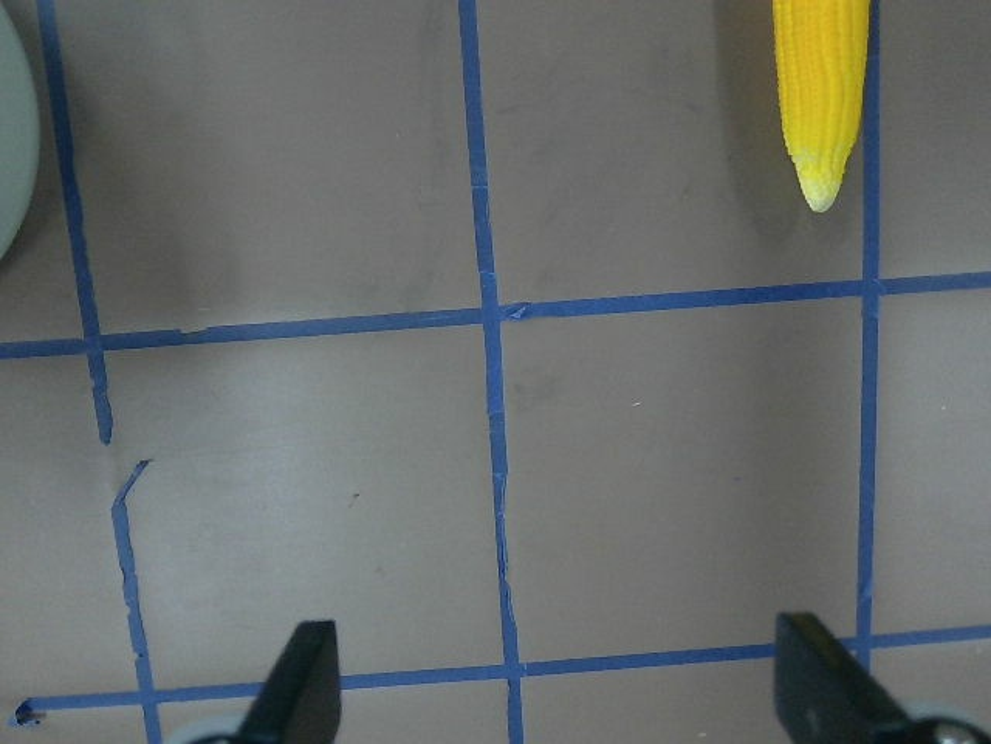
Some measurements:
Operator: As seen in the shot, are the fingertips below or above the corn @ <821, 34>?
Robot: Below.
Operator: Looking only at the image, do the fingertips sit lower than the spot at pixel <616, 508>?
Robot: Yes.
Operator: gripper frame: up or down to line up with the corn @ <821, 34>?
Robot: Up.
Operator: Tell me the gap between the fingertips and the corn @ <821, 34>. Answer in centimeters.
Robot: 36.4 cm.
